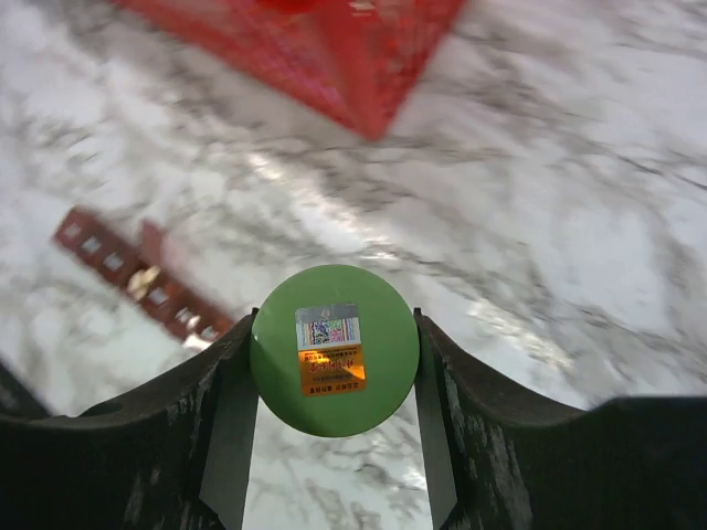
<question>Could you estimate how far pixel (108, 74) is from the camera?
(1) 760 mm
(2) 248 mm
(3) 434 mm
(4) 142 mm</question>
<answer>3</answer>
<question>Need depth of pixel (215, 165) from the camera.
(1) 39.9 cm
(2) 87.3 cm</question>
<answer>1</answer>
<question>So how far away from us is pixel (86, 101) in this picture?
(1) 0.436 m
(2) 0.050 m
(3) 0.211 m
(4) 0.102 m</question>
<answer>1</answer>
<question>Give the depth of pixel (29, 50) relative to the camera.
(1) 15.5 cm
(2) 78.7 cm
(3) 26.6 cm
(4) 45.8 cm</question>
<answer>4</answer>
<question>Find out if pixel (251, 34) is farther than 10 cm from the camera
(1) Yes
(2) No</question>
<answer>1</answer>
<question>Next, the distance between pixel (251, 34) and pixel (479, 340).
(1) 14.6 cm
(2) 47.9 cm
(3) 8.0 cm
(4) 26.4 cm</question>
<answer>4</answer>
